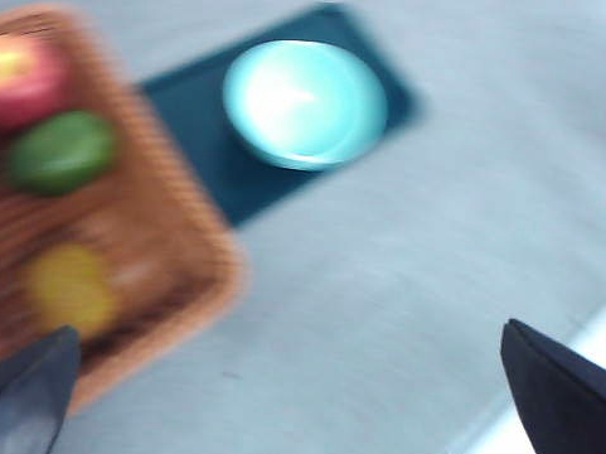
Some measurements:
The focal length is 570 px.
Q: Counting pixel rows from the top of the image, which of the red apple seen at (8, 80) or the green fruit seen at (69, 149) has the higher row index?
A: the green fruit
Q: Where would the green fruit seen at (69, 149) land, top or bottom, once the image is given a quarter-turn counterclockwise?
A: bottom
